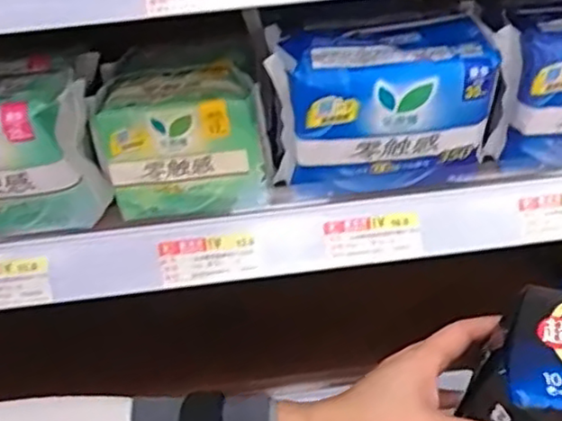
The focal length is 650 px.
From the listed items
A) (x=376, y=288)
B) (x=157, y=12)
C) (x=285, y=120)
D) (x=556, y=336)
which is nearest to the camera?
(x=157, y=12)

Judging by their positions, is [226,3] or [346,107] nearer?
[226,3]

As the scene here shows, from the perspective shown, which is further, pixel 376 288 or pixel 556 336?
pixel 376 288

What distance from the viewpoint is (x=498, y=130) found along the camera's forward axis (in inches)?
17.74

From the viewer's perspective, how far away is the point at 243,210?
17.19 inches

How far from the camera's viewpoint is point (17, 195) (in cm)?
42.0

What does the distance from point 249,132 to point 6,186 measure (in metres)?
0.156

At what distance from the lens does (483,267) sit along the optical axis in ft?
2.291

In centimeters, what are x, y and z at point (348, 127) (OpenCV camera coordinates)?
(4.1, -5.1, 39.8)

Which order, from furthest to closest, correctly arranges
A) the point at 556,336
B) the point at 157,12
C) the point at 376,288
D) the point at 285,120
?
the point at 376,288 → the point at 285,120 → the point at 556,336 → the point at 157,12

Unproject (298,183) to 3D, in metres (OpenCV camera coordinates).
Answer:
(0.012, -0.018, 0.438)

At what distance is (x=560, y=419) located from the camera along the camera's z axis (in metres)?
0.352

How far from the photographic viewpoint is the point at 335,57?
15.07 inches

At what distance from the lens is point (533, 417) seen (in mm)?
354

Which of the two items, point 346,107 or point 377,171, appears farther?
point 377,171

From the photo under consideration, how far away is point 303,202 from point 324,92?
0.087m

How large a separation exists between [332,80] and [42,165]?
18.6 centimetres

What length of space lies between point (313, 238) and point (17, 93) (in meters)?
0.205

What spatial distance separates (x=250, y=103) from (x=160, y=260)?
0.120 m

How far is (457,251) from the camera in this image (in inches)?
17.31

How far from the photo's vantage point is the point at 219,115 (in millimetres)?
408

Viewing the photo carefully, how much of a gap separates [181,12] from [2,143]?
139mm

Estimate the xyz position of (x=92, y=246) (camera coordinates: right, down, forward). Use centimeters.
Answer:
(-12.5, 2.4, 43.5)
